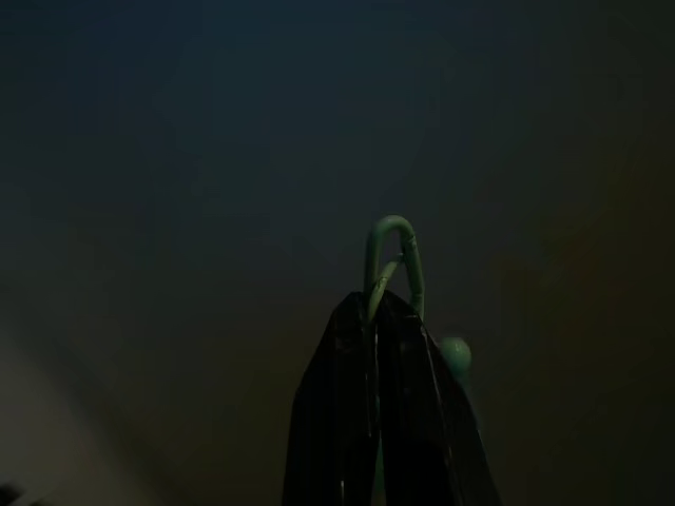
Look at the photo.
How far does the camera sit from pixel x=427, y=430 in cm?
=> In this image, the depth of pixel x=427, y=430 is roughly 6.8 cm.
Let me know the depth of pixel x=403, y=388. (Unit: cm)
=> The depth of pixel x=403, y=388 is 7.5 cm.
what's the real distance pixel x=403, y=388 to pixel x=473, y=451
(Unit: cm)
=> The segment joining pixel x=403, y=388 and pixel x=473, y=451 has a length of 1.5 cm.
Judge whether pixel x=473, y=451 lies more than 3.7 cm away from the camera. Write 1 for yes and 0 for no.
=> 1
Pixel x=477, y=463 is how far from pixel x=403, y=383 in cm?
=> Between pixel x=403, y=383 and pixel x=477, y=463, the distance is 1.7 cm.
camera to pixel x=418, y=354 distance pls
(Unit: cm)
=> Looking through the camera, pixel x=418, y=354 is about 7.9 cm away.
